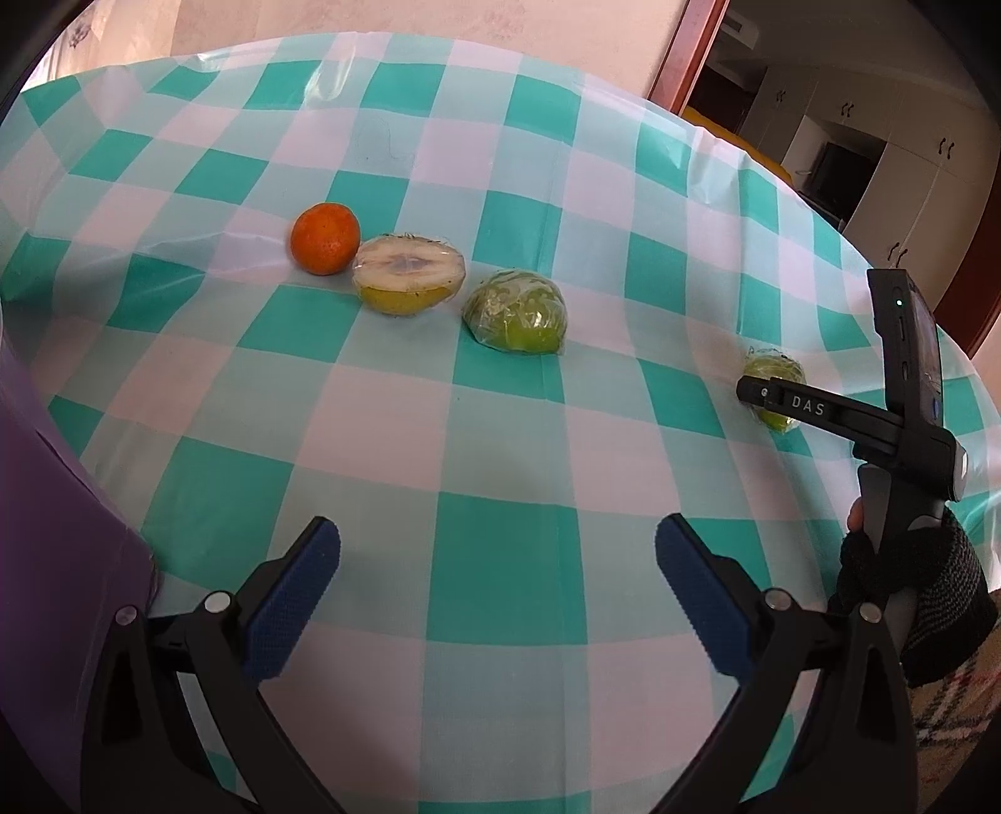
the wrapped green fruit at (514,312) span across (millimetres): 56
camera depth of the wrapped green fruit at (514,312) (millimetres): 192
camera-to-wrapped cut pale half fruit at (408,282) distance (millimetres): 178
